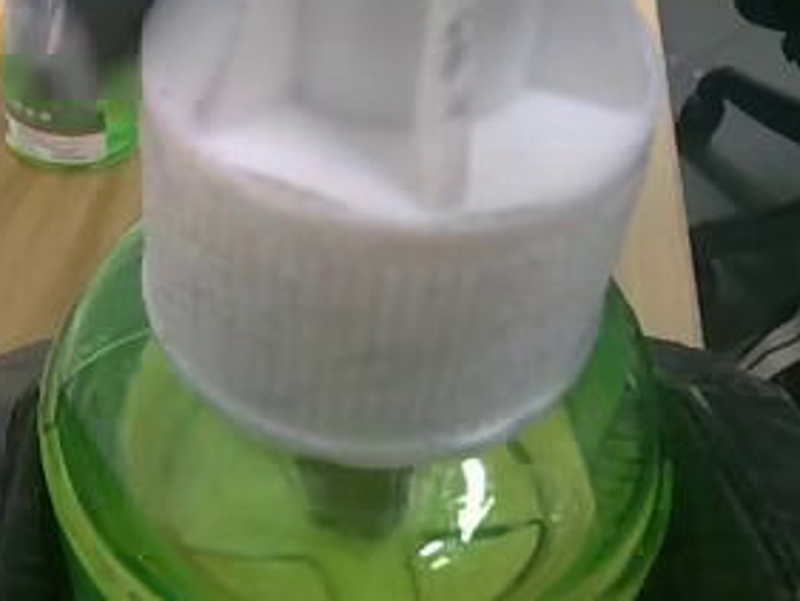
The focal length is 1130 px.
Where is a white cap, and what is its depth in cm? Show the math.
Location: (377, 126)
Opposite edges: (146, 32), (647, 32)
Size in the image = 647 - 146 = 501 px
Actual size ≈ 2.6 cm
Distance = focal length × actual size / size in the image = 1130 × 2.6 / 501 = 5.9 cm
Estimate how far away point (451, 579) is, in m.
0.07
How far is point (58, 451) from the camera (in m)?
0.07
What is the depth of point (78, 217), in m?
0.30
